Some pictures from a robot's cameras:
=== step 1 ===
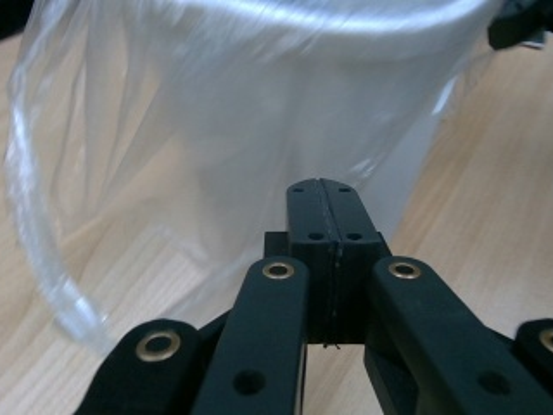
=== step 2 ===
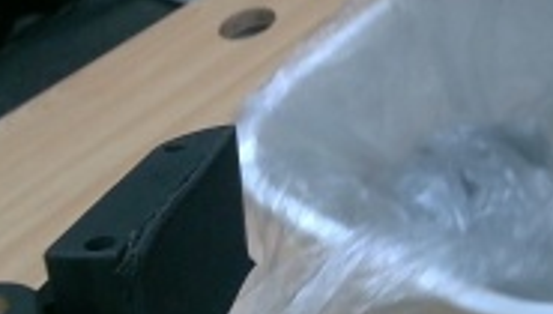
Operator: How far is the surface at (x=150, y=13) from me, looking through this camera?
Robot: 87.8 inches.
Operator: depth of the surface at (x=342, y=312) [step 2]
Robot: 5.4 inches.
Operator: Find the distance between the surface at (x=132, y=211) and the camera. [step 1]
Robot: 10.3 inches.
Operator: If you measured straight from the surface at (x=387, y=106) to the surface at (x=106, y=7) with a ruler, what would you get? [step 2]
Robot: 89.2 inches.
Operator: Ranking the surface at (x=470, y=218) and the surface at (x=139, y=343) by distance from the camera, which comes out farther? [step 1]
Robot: The surface at (x=470, y=218).
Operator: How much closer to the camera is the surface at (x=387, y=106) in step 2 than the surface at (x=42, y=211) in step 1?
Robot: 2.3 inches.
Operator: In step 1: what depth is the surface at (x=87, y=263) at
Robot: 9.2 inches.
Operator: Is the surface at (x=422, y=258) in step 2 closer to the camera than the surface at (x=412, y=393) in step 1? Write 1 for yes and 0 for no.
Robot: 0
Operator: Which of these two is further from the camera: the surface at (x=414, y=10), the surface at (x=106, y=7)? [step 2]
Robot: The surface at (x=106, y=7).
